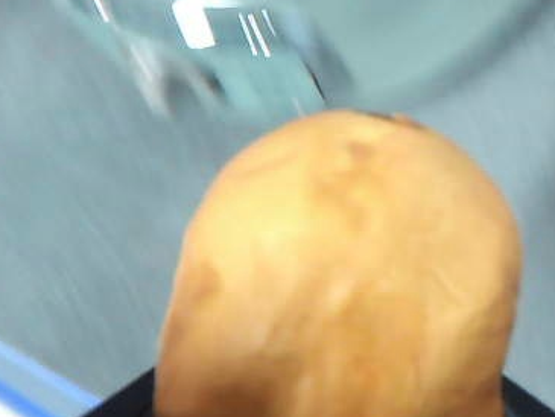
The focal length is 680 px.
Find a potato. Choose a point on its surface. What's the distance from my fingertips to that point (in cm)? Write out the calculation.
Where the fingertips would meet: at (333, 373), depth: about 13.4 cm
Potato: at (338, 366), depth: about 8.4 cm
Ahead = object depth - fingertip depth = 8.4 - 13.4 = -5.0 cm
Right of the fingertips: about 0.1 cm
Down from the fingertips: about -1.1 cm
Distance = sqrt(ahead^2 + right^2 + down^2) = sqrt((-5.0)^2 + 0.1^2 + (-1.1)^2) = 5.1 cm
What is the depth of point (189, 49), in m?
0.239
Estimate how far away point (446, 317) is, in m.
0.089
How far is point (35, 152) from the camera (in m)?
0.365
